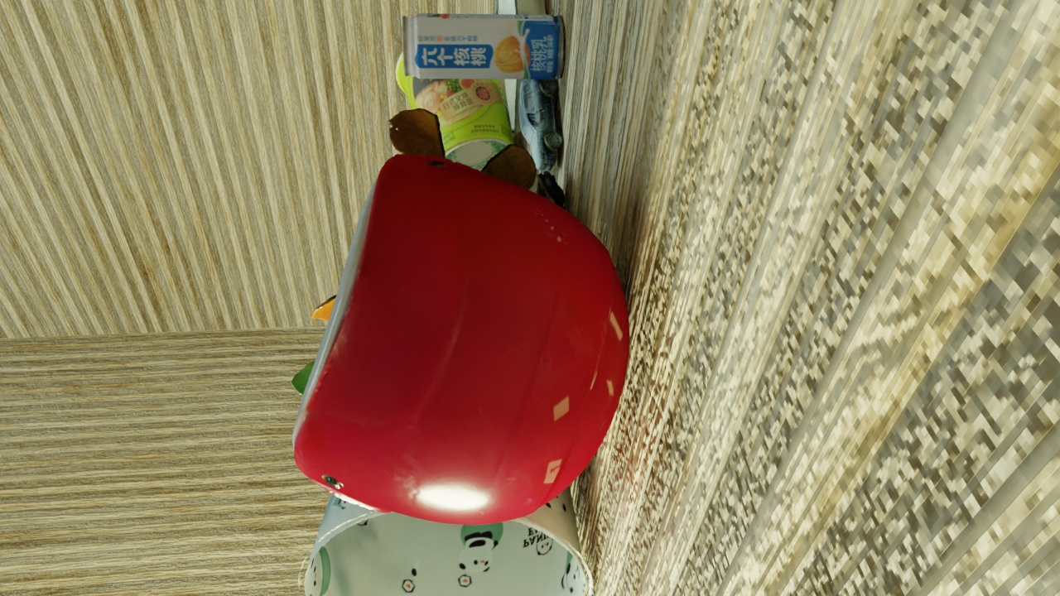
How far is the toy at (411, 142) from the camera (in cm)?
57.3
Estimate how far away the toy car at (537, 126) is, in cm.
68.3
